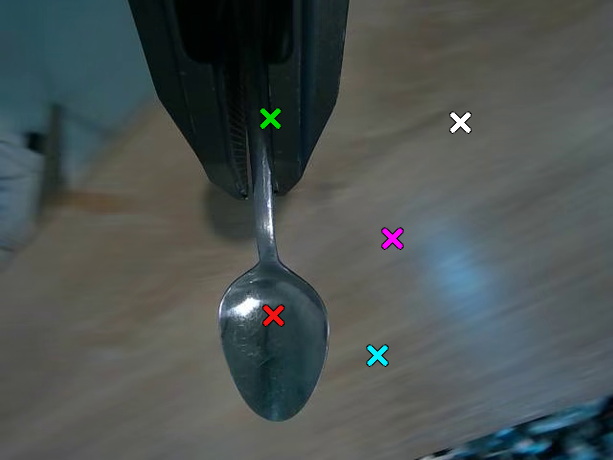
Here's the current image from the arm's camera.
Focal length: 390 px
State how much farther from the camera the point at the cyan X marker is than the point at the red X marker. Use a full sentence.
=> The depth of the point at the cyan X marker exceeds that of the point at the red X marker by 17.6 cm.
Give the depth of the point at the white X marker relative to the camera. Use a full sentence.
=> Relative to the camera, the point at the white X marker sits at a depth of 15.0 cm.
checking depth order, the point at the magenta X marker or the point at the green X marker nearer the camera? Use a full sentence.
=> Weighing the point at the magenta X marker against the point at the green X marker for camera distance, the nearer is the point at the green X marker.
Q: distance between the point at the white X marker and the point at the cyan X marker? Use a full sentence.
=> The actual distance between the point at the white X marker and the point at the cyan X marker is close to 20.1 cm.
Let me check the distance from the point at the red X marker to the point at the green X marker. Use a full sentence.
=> The distance separating the point at the red X marker and the point at the green X marker is roughly 6.7 cm.
